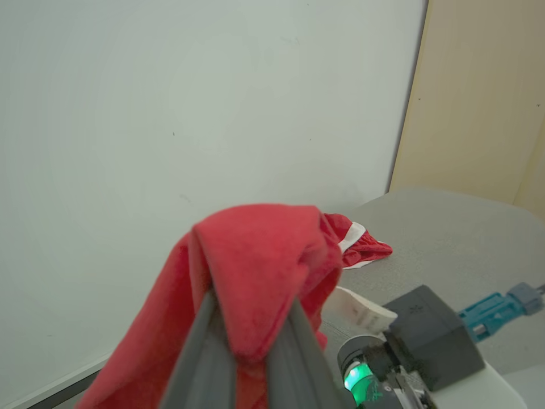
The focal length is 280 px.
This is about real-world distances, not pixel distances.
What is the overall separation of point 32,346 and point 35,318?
68 millimetres

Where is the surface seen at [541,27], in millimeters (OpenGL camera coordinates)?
(1066, 701, -1155)

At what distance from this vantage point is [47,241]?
0.485 meters

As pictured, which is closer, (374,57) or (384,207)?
(384,207)

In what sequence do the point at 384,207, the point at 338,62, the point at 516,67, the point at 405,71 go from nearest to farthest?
the point at 384,207
the point at 338,62
the point at 516,67
the point at 405,71

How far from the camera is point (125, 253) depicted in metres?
0.614

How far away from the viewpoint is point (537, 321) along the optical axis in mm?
490

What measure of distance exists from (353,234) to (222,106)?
0.457m

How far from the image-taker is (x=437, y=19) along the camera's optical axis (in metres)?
1.355

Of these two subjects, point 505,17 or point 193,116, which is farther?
point 505,17

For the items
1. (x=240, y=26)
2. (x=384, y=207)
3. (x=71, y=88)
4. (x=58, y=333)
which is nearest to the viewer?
(x=71, y=88)

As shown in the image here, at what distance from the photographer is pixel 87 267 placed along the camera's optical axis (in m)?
0.554

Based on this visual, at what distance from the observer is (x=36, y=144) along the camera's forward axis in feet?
1.446

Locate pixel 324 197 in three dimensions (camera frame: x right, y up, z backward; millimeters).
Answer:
(224, 27, -1242)

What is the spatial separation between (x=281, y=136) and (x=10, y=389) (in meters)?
0.949

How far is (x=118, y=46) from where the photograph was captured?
50.6 centimetres

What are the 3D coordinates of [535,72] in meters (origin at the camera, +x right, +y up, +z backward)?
(1.074, 0.539, -1.206)

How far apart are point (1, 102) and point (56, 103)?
0.079m

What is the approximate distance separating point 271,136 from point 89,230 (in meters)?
0.583

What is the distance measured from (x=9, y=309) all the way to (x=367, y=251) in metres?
0.723

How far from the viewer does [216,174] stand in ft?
2.508

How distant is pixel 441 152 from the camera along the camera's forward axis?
57.58 inches

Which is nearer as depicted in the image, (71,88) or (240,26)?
(71,88)
